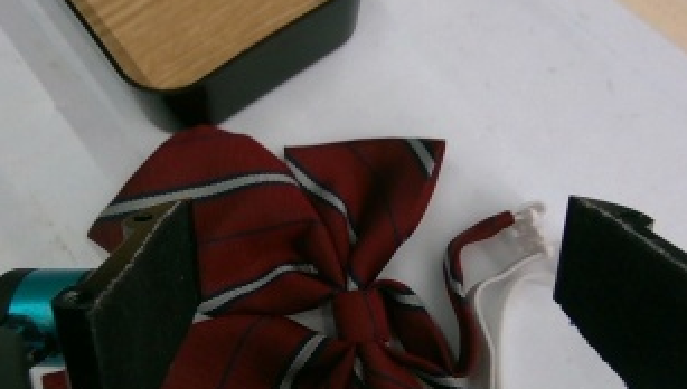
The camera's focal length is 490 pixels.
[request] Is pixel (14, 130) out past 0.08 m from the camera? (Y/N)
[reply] Y
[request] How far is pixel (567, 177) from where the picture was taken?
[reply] Roughly 0.185 m.
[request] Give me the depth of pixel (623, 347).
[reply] Depth: 0.084 m.
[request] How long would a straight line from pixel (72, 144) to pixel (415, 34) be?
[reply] ~0.142 m
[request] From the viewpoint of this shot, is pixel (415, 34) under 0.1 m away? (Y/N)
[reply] N
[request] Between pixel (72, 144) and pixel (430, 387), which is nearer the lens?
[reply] pixel (430, 387)
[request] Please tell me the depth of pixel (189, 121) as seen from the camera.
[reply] Roughly 0.173 m.
